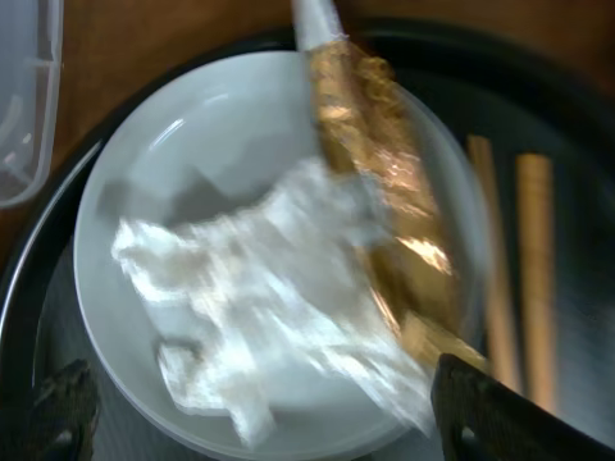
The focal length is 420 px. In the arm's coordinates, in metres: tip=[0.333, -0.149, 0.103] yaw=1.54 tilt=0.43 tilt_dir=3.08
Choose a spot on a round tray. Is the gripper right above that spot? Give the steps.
Round tray: pixel (495, 91)
Spot straight below the gripper: (264, 310)
Gap right in the image ≈ 0.112 m
Gap up in the image ≈ 0.100 m
Image right, in the arm's axes = (cos(yaw), sin(yaw)) = (cos(1.54), sin(1.54)) = (0.031, 1.000)
Image up, in the arm's axes = (-sin(yaw), cos(yaw)) = (-1.000, 0.031)
Move = gap right × image right + gap up × image up = 0.112 × (0.031, 1.000) + 0.100 × (-1.000, 0.031) = (-0.097, 0.115) m
Goal = tip + move = (0.333, -0.149) + (-0.097, 0.115) = (0.236, -0.034) m
Length of the move = √((-0.097)² + 0.115²) = 0.150 m
Lined up (within 0.02 m)? 0.150 ≥ 0.02, so no
